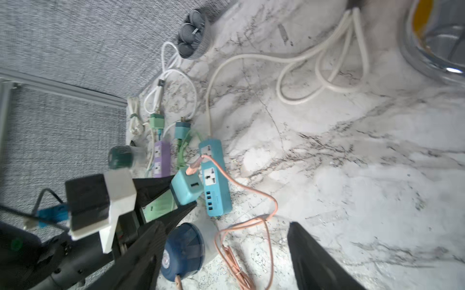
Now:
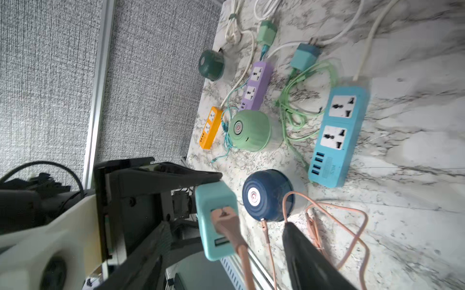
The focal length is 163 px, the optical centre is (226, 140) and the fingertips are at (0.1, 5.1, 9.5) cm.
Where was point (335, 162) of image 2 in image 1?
[216, 194]
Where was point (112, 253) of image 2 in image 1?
out of view
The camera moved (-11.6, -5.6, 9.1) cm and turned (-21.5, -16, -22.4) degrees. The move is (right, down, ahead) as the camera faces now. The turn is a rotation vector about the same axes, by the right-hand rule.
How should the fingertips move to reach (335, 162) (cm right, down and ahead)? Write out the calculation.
Same point in image 1: (216, 194)
Lens distortion: small
With the camera's turn undone = (216, 194) rotated by (21.5, 16, 22.4) degrees = (253, 134)
Disparity in x = 253 - 335 = -82 px
Pixels from centre = 253 - 226 = 27 px
Depth = (focal length * move right - pixels from centre * move ahead) / disparity = (163 * (-11.6) - 27 * 9.1) / (-82) = (-1890.8 - 245.7) / (-82) = -2136.5 / (-82) = 26.1 cm
Right of the camera ≈ 17.5 cm
Down from the camera ≈ 3.3 cm
From the fingertips = (right, down, depth) - fingertips = (17.5, 3.3, 26.1) - (0.1, 5.1, 9.5) = (17.4, -1.8, 16.6) cm
If I closed now, would that point be between the fingertips? no
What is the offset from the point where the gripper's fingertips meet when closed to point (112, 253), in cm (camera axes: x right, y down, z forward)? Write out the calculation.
Same point in image 1: out of view, so can't triangulate
Estimated depth ≈ 12.9 cm
Right of the camera ≈ -9.0 cm
Down from the camera ≈ 8.4 cm
From the fingertips = (right, down, depth) - fingertips = (-9.0, 8.4, 12.9) - (0.1, 5.1, 9.5) = (-9.1, 3.3, 3.4) cm
If I closed now, would that point be between the fingertips? no
